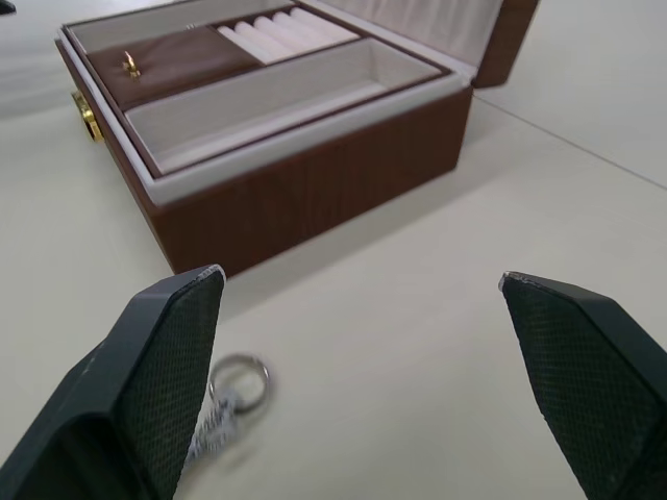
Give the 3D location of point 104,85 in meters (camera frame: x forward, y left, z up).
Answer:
(0.211, 0.119, 0.085)

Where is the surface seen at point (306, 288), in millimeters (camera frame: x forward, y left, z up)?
(190, 11, -19)

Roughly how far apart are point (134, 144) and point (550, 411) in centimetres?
17.7

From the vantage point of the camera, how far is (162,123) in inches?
7.78

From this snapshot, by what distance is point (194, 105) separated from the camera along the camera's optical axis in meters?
0.203

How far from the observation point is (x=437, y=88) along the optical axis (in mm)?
199

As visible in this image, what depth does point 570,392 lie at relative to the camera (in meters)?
0.075

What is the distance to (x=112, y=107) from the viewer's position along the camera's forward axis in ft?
0.638

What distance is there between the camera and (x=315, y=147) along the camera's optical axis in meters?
0.175

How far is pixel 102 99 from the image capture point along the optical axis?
7.89 inches

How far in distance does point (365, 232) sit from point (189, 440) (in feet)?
0.490

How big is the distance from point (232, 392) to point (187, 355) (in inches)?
3.28

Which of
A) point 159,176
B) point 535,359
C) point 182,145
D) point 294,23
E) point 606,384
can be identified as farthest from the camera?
point 294,23

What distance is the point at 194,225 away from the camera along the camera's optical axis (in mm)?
161

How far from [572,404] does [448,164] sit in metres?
0.182

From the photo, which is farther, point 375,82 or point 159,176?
point 375,82

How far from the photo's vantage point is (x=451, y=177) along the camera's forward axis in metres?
0.242

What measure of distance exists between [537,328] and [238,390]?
0.359ft

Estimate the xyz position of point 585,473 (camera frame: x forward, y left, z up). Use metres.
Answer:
(0.071, -0.045, -0.040)

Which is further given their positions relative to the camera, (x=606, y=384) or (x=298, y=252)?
(x=298, y=252)

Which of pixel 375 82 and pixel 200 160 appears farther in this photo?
pixel 375 82

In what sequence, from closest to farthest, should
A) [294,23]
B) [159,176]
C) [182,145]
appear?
[159,176] → [182,145] → [294,23]

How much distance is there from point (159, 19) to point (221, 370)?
10.62 inches
